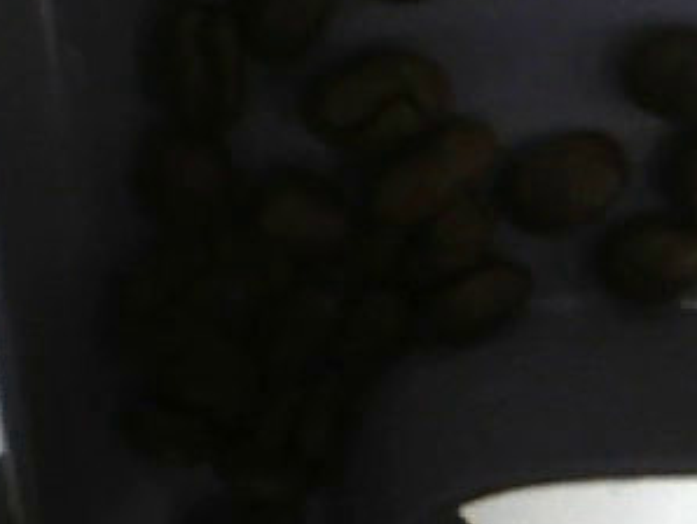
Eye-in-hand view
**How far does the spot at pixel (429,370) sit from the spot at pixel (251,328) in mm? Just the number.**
18

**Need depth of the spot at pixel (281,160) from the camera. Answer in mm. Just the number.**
111

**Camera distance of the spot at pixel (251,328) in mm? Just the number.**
114

